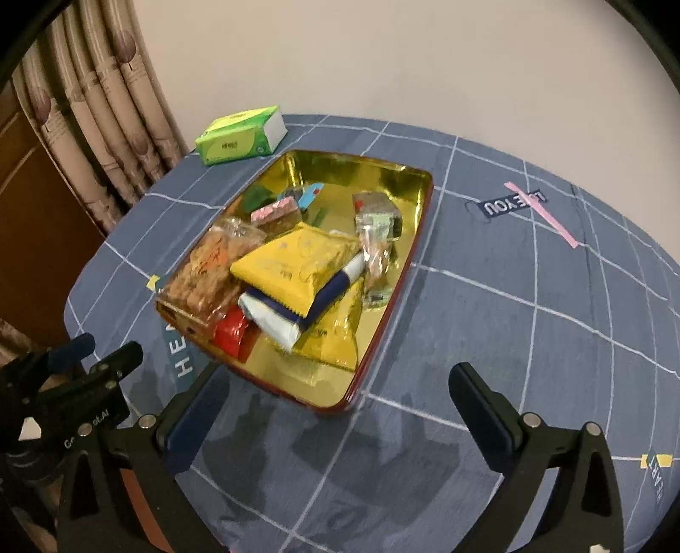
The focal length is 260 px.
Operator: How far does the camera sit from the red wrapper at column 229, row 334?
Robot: 19.4 cm.
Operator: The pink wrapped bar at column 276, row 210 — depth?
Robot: 24.4 cm.
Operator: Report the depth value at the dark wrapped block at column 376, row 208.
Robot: 22.3 cm.
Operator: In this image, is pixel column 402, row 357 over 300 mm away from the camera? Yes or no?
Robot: No.
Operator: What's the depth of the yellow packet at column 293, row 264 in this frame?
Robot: 18.0 cm.
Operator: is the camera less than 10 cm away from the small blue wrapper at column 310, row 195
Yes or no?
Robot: No.
